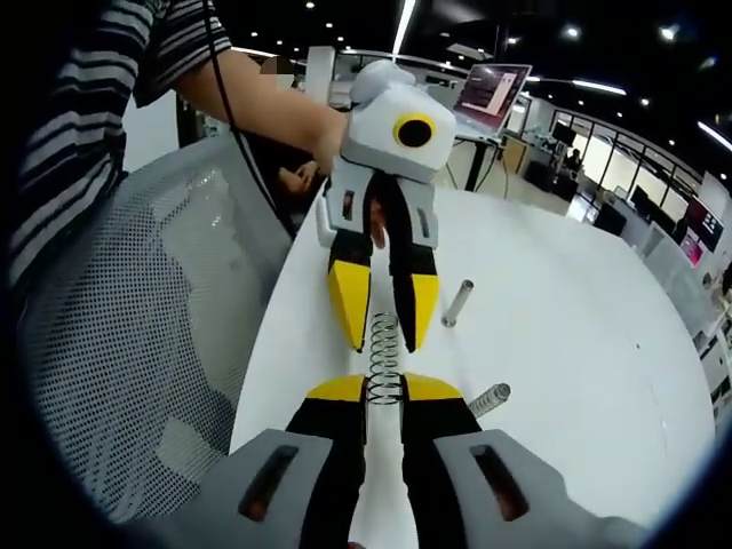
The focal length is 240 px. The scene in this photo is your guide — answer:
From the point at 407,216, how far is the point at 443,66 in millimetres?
6064

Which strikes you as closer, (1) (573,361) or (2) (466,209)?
(1) (573,361)

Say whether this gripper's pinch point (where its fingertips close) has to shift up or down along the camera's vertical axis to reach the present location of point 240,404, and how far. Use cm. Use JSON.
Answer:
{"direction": "down", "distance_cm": 4.8}

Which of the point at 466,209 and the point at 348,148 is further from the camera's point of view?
the point at 466,209

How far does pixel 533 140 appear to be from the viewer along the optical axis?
372.4 cm

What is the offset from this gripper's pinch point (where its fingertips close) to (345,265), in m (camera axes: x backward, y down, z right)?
(-0.010, -0.065, -0.021)

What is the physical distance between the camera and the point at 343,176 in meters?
0.16

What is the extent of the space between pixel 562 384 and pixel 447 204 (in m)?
0.41

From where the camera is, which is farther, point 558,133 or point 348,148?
point 558,133

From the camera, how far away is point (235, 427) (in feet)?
0.45

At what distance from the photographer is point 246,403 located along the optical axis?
15.7 cm

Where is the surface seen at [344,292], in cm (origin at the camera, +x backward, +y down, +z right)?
(-13.0, 1.1, -1.7)

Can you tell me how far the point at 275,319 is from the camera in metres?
0.23

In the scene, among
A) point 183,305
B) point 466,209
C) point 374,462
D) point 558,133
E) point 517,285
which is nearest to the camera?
point 374,462

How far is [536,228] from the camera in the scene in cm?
49.1

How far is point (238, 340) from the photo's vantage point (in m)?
0.21

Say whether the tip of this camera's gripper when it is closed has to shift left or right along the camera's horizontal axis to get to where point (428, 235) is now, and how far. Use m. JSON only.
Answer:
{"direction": "right", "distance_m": 0.033}

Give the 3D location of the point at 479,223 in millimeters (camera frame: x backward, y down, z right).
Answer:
(-444, -94, 206)

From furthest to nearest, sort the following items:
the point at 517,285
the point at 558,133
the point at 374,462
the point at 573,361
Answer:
1. the point at 558,133
2. the point at 517,285
3. the point at 573,361
4. the point at 374,462

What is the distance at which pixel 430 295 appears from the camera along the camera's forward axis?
0.487 feet

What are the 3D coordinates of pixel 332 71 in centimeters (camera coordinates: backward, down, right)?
(-391.6, -437.0, -95.5)

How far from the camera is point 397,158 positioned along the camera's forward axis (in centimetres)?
15.7

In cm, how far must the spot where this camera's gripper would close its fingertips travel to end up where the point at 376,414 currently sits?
6.7

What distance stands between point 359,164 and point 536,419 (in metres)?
0.28

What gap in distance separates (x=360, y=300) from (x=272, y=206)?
221 millimetres

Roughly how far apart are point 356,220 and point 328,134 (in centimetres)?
11.6

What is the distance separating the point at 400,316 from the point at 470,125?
0.70 metres
